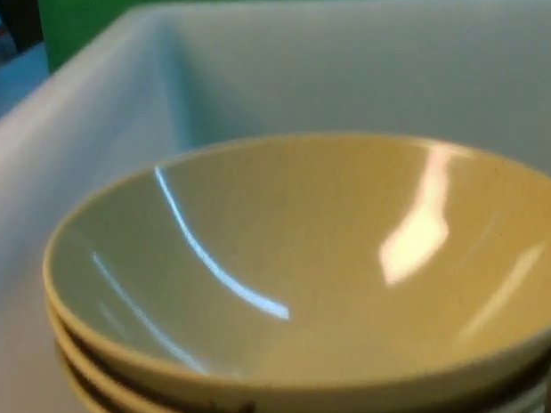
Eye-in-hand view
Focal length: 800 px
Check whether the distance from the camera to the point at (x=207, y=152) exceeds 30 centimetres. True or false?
true
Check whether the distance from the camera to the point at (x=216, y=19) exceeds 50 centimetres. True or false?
true
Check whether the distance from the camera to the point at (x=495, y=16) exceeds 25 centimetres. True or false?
true
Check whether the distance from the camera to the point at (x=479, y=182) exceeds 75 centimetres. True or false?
false
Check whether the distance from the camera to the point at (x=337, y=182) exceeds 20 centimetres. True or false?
true
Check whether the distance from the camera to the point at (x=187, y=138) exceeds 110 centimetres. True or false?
false
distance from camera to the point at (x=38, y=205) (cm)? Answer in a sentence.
The camera is separated from the point at (x=38, y=205) by 36.7 centimetres.
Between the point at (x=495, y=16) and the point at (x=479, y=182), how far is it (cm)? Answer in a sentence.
The straight-line distance between the point at (x=479, y=182) and the point at (x=495, y=16) is 23.2 centimetres.
